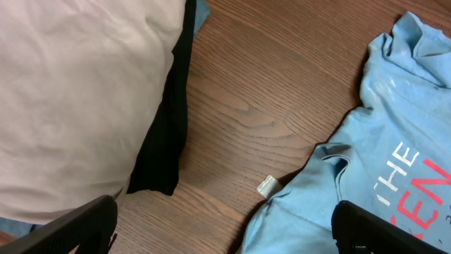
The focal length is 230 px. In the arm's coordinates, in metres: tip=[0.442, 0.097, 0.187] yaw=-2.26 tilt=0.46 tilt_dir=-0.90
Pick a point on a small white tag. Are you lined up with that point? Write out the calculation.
Small white tag: at (270, 187)
Going straight down, the gripper lands at: (209, 154)
Offset right in the picture ≈ 0.079 m
Offset up in the picture ≈ -0.042 m
Picture right, in the arm's axes = (cos(yaw), sin(yaw)) = (cos(-2.26), sin(-2.26)) = (-0.636, -0.772)
Picture up, in the arm's axes = (-sin(yaw), cos(yaw)) = (0.772, -0.636)
Move = offset right × picture right + offset up × picture up = 0.079 × (-0.636, -0.772) + (-0.042) × (0.772, -0.636) = (-0.083, -0.034) m
New position = tip + move = (0.442, 0.097) + (-0.083, -0.034) = (0.359, 0.063) m
Distance to move = √((-0.083)² + (-0.034)²) = 0.090 m
Lined up (within 0.02 m)? 0.090 ≥ 0.02, so no
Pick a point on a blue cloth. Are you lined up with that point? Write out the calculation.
Blue cloth: at (379, 168)
Going straight down, the gripper lands at: (209, 154)
Offset right in the picture ≈ 0.228 m
Offset up in the picture ≈ -0.019 m
Picture right, in the arm's axes = (cos(yaw), sin(yaw)) = (cos(-2.26), sin(-2.26)) = (-0.636, -0.772)
Picture up, in the arm's axes = (-sin(yaw), cos(yaw)) = (0.772, -0.636)
Move = offset right × picture right + offset up × picture up = 0.228 × (-0.636, -0.772) + (-0.019) × (0.772, -0.636) = (-0.160, -0.164) m
New position = tip + move = (0.442, 0.097) + (-0.160, -0.164) = (0.282, -0.067) m
Distance to move = √((-0.160)² + (-0.164)²) = 0.229 m
Lined up (within 0.02 m)? 0.229 ≥ 0.02, so no
